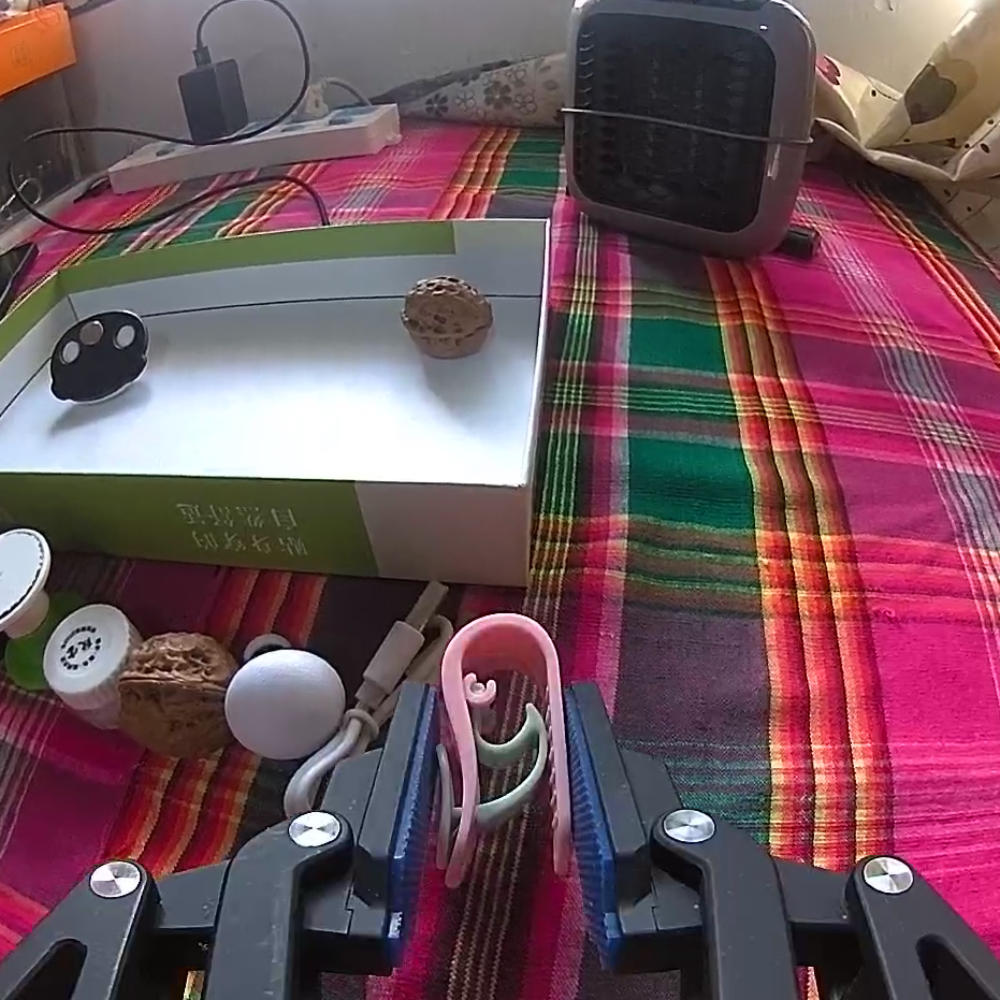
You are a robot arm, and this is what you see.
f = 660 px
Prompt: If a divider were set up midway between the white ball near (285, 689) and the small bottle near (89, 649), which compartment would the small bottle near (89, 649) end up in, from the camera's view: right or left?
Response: left

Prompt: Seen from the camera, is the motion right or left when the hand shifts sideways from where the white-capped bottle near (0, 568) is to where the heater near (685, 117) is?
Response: right

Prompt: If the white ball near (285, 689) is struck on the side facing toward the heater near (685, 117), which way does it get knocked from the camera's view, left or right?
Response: left

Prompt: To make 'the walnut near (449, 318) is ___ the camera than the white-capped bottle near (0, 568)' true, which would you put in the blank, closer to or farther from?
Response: farther from

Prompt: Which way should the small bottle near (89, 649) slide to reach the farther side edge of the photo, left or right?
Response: right

